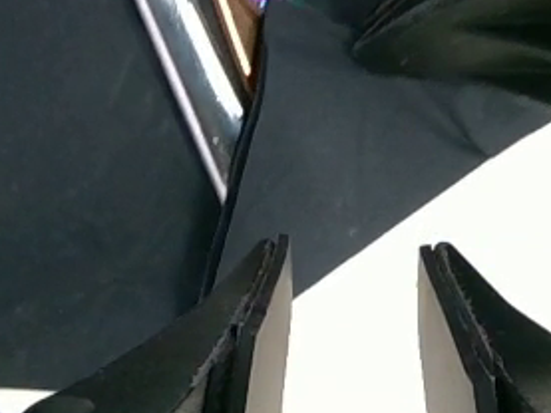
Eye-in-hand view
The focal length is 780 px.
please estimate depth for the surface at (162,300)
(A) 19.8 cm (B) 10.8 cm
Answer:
(A) 19.8 cm
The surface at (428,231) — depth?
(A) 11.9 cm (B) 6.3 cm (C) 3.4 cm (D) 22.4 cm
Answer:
(D) 22.4 cm
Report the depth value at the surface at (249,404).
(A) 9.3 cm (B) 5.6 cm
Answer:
(A) 9.3 cm
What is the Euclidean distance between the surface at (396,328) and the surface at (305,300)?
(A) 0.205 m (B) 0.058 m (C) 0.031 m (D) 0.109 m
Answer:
(C) 0.031 m
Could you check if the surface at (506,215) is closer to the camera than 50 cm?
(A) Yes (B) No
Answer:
(A) Yes
